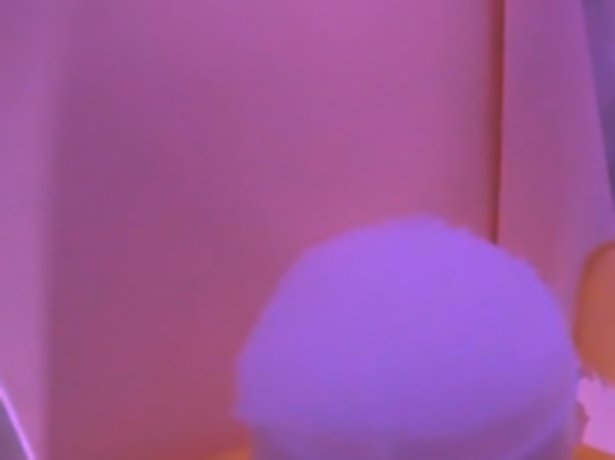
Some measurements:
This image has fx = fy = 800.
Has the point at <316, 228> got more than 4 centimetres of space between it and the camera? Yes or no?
Yes.
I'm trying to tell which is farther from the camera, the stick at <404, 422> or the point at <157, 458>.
The point at <157, 458>.
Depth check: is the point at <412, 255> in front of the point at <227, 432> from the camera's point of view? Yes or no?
Yes.
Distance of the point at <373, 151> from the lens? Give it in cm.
10.9 centimetres.
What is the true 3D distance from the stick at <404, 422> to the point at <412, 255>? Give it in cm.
1.4 centimetres.
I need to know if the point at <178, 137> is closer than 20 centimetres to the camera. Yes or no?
Yes.
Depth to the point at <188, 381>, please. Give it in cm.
9.2 centimetres.
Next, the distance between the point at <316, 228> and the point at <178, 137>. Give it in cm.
2.3 centimetres.
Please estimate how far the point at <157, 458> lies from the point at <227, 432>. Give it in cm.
0.9 centimetres.
